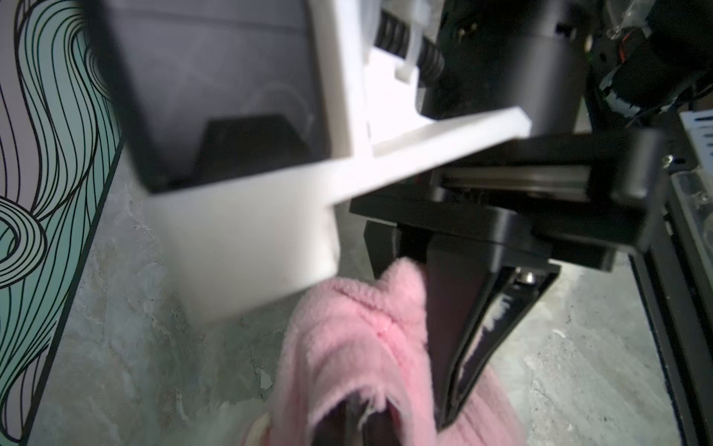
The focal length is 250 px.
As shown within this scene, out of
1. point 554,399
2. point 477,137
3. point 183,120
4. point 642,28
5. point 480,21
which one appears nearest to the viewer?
point 183,120

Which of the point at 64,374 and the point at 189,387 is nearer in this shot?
the point at 189,387

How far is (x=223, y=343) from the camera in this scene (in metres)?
0.307

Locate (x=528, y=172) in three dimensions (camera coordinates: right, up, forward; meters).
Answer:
(0.048, 0.014, 0.067)

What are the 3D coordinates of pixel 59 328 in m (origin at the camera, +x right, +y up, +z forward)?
(-0.423, -0.133, 0.361)

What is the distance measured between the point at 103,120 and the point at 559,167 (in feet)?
2.123

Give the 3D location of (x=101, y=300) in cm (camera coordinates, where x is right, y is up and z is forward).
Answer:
(-35.5, -9.3, 35.4)

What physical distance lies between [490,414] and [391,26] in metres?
0.137

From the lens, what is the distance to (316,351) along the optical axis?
0.076 metres

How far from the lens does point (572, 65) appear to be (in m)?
0.080

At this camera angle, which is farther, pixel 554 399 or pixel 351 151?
pixel 554 399

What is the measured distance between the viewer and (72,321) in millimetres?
352

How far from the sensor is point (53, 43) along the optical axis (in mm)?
386

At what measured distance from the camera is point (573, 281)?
10.51 inches

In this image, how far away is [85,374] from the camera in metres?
0.325

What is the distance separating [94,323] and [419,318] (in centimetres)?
46.9

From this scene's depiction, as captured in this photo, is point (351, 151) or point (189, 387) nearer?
point (351, 151)

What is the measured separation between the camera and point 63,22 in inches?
15.62

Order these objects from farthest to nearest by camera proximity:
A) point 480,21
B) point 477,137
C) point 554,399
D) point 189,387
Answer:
point 189,387
point 554,399
point 480,21
point 477,137

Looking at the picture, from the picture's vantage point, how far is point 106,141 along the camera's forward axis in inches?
17.61

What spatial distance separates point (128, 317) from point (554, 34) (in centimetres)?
47.9

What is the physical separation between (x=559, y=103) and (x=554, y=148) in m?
0.033

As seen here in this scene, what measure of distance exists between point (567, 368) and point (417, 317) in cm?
27.0
